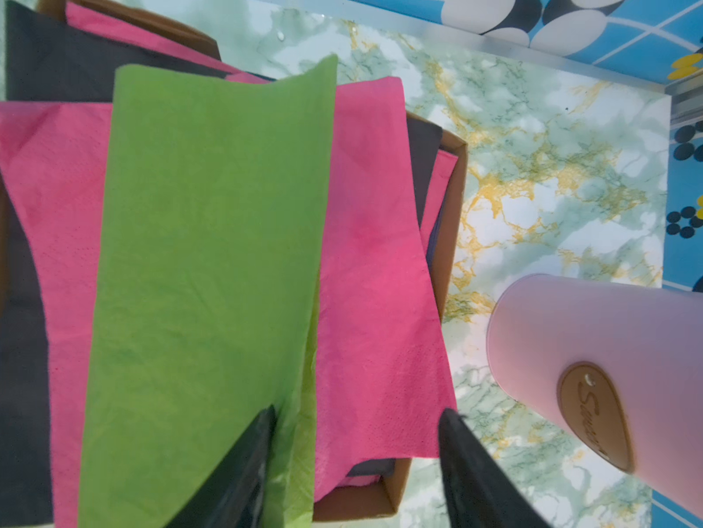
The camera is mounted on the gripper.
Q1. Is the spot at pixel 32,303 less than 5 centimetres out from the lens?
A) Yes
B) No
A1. B)

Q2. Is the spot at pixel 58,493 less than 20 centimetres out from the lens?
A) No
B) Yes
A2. B)

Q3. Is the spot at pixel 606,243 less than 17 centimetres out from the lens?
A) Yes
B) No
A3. B)

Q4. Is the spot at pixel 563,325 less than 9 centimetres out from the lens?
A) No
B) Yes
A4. A)

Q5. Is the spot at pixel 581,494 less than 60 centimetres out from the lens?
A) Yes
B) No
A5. A)

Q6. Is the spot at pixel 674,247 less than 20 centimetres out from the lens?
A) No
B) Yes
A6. A)

